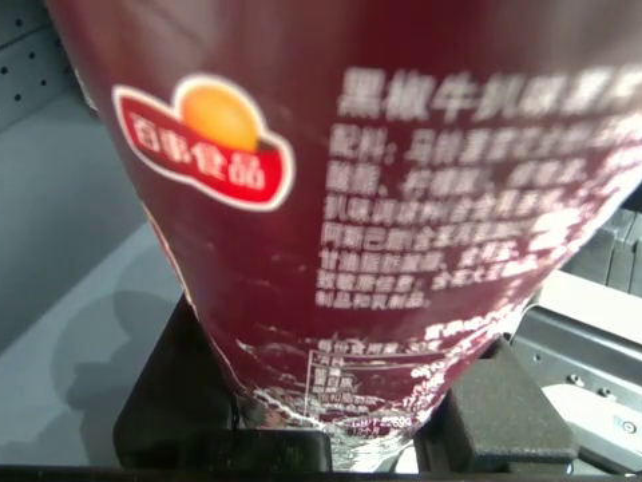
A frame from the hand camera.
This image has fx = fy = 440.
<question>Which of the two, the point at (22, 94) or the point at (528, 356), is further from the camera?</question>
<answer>the point at (528, 356)</answer>
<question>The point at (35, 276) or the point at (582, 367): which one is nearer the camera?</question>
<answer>the point at (35, 276)</answer>
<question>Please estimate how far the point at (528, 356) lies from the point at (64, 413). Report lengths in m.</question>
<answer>0.399 metres</answer>
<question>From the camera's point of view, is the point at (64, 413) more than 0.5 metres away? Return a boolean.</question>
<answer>false</answer>
